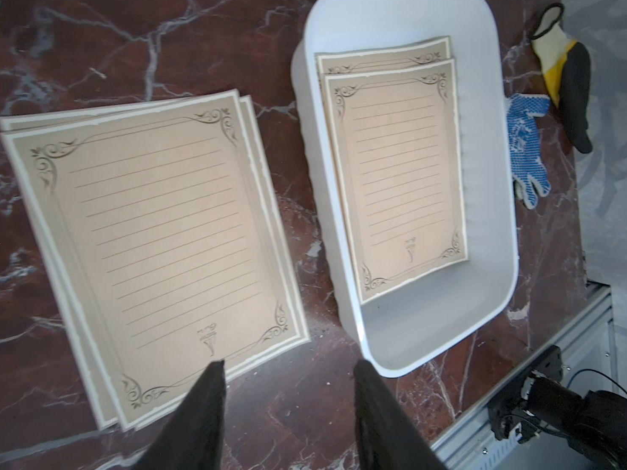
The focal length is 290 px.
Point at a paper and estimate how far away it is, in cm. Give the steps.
Position in the image: (389, 111)
Opposite edges: (388, 71), (414, 278)
Size in pixels = sqrt((414 - 388)^2 + (278 - 71)^2) = 209 px
Actual size: about 25.2 cm
Depth = focal length * actual size / size in pixels = 290 * 25.2 / 209 = 35.0 cm
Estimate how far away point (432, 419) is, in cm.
42.8
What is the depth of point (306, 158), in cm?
30.2
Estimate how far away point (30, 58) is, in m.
0.220
